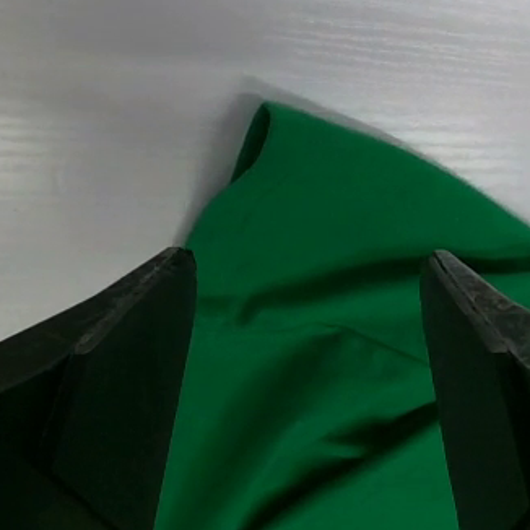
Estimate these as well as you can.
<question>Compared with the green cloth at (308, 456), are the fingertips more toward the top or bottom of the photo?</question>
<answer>Top</answer>
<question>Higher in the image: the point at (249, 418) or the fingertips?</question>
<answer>The fingertips</answer>
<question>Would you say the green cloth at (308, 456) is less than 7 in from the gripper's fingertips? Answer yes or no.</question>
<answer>Yes</answer>
